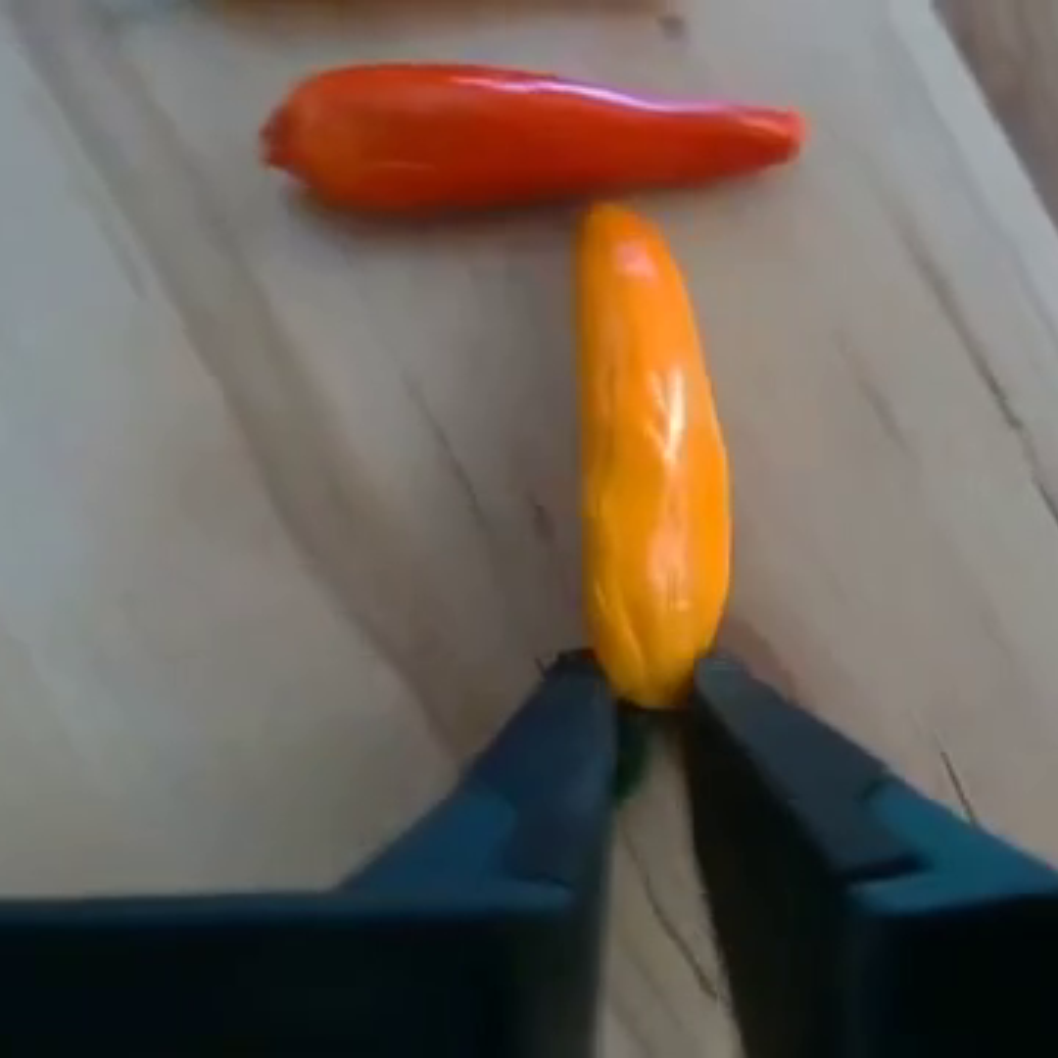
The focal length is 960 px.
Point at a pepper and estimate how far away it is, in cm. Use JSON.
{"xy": [407, 136], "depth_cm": 9.9}
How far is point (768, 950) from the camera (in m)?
0.076
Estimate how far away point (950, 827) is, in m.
0.067
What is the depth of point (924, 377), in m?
0.111
